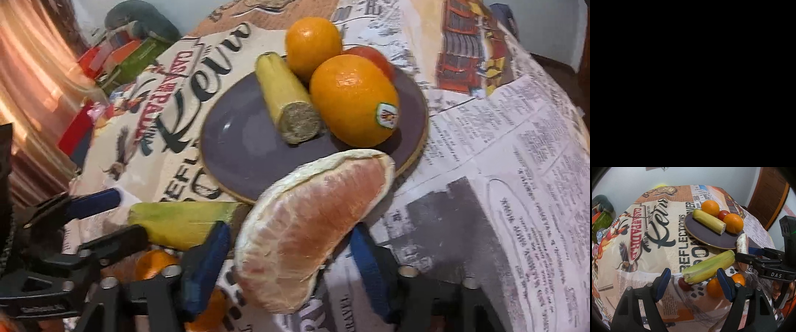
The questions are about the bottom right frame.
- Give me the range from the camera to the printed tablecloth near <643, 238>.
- About 16.9 cm.
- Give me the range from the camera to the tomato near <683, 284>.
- About 12.6 cm.
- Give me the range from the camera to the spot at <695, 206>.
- About 31.3 cm.
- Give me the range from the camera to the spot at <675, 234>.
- About 20.4 cm.
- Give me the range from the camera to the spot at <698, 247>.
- About 18.7 cm.
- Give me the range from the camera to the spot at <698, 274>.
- About 12.0 cm.
